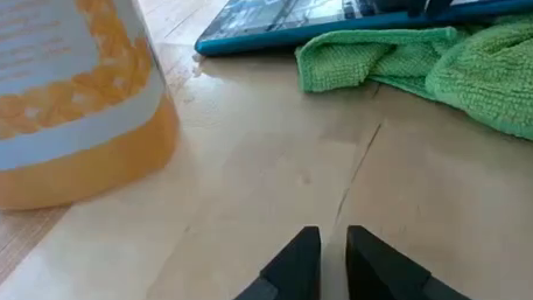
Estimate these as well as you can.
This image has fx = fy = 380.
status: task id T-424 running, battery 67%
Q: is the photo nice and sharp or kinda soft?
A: it's kinda soft, with little fine detail.
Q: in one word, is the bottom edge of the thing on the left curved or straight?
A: curved
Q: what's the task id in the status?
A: it's T-424
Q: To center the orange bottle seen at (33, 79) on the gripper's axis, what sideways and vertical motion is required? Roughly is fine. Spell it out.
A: left nine centimetres, up four centimetres
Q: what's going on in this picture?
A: a black two-fingered gripper is over a light wooden surface, with an orange and white container on the left and a green cloth beside a dark, shiny blue-edged object at the top.
